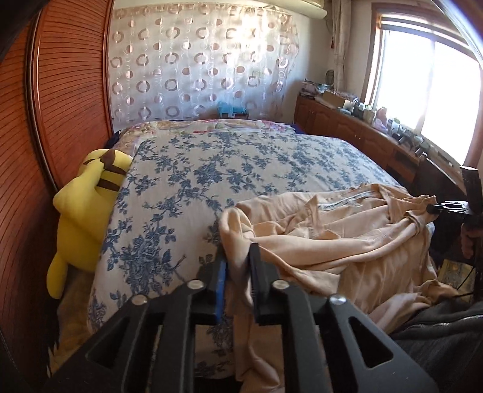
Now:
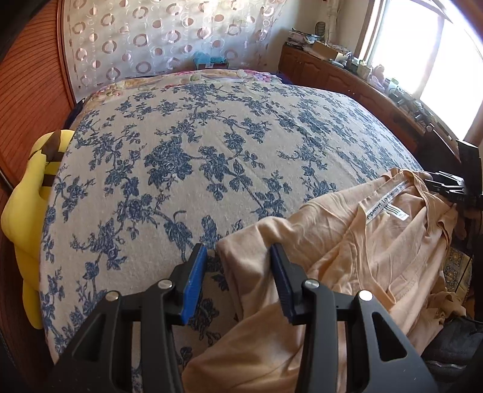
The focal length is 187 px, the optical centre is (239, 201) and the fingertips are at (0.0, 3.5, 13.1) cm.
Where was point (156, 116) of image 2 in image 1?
[198, 150]
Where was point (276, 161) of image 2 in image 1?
[271, 178]
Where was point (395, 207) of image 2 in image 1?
[354, 203]
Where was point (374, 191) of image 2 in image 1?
[339, 195]
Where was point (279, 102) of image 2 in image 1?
[280, 146]
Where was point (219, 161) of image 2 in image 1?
[237, 176]
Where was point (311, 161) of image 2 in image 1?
[294, 179]
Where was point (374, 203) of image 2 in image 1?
[336, 201]
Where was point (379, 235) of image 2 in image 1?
[336, 214]
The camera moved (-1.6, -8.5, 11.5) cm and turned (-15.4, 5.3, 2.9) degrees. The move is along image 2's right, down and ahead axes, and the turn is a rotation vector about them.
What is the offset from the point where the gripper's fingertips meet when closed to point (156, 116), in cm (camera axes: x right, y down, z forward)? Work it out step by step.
In image 1: (198, 150)
Lens distortion: too large to triangulate
Estimated depth ≈ 21.8 cm
Right of the camera ≈ -11.5 cm
Down from the camera ≈ -11.5 cm
From the fingertips = (right, down, depth) - fingertips = (-11.5, -11.5, 21.8) - (0.0, 3.5, 13.1) = (-11.5, -15.0, 8.7) cm
Between the fingers? no
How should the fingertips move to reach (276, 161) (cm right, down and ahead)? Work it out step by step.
In image 1: (271, 178)
Lens distortion: small
Corrected for the turn = (271, 178) rotated by (15.4, -5.3, -2.9) degrees = (252, 123)
Shift in y = 123 - 161 = -38 px
Pixels from centre = 123 - 201 = -78 px
Depth = (focal length * move down - pixels from centre * move ahead) / shift = (187 * (-8.5) - (-78) * 11.5) / (-38) = (-1589.5 - (-897)) / (-38) = -692.5 / (-38) = 18.2 cm
Right of the camera = (x - centre x) * depth / focal length = (276 - 239) * 18.2 / 187 = 3.6 cm
Down from the camera = (y - centre y) * depth / focal length = (161 - 201) * 18.2 / 187 = -3.9 cm
From the fingertips = (right, down, depth) - fingertips = (3.6, -3.9, 18.2) - (0.0, 3.5, 13.1) = (3.6, -7.4, 5.1) cm
Between the fingers? no
